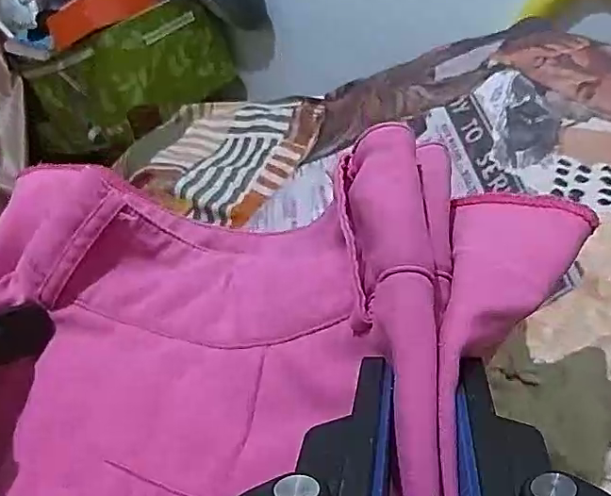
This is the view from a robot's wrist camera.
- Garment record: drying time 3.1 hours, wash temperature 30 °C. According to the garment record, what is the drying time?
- The drying time is 3.1 hours.
- What's the range from the camera to point (409, 176) in cm? Answer in a sentence.
- The camera is 15.1 centimeters from point (409, 176).
- How much distance separates the camera from the cluttered green box @ (121, 74) in cm? Tell me briefly.
- Approximately 129.1 centimeters.
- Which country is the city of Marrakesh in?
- Morocco
- Checking: how far is the pink pants @ (187, 366) from my camera right now in cm? Answer in a sentence.
- I'd estimate 18.8 centimeters.
- Does point (219, 317) fall at a range of less than 40 centimeters from the camera? True or false?
- True.
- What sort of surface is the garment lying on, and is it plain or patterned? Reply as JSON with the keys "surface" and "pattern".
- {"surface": "fabric cover", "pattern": "patterned"}
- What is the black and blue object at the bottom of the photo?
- A robot gripper
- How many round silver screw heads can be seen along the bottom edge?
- There are two round silver screw heads.
